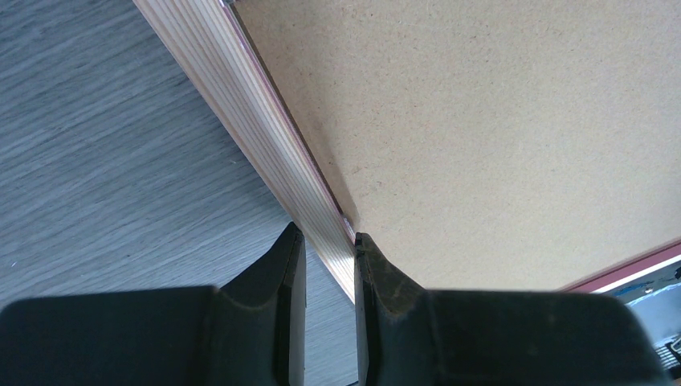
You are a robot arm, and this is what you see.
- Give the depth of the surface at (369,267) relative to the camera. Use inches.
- around 3.8 inches
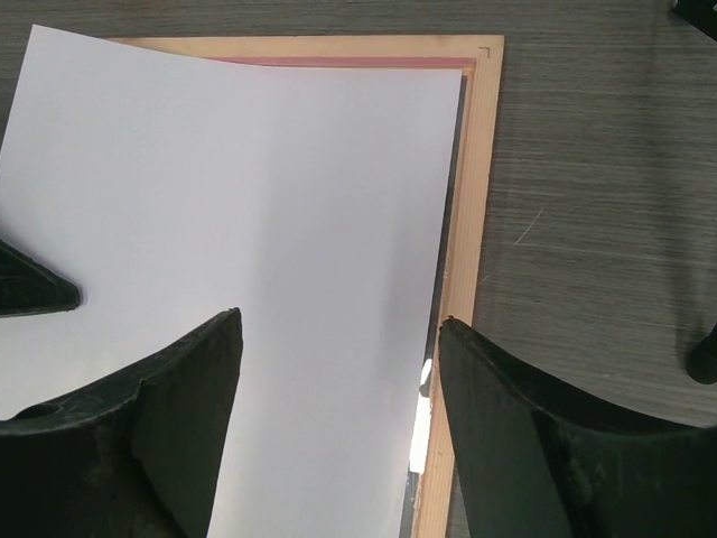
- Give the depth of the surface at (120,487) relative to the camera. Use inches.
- around 2.8 inches
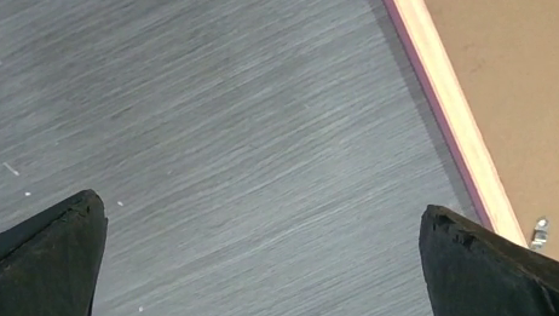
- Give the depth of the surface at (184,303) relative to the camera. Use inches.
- around 13.5 inches
